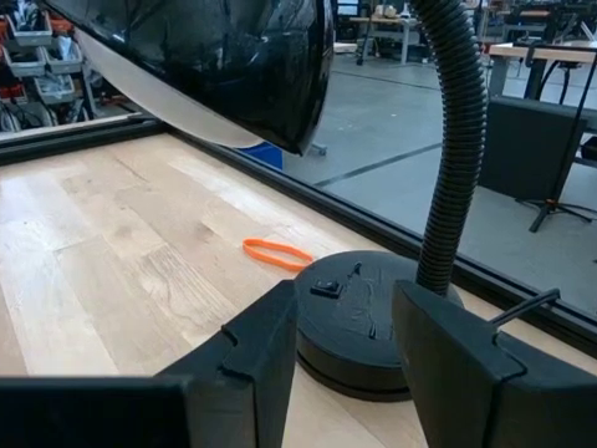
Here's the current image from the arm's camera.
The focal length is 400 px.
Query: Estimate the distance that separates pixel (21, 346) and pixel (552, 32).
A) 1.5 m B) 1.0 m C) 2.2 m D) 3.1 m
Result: D)
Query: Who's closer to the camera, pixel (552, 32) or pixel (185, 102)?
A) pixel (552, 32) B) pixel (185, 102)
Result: B)
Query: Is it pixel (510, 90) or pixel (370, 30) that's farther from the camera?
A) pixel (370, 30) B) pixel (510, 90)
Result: A)
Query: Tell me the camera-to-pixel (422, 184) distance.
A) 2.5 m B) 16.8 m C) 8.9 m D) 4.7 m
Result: A)
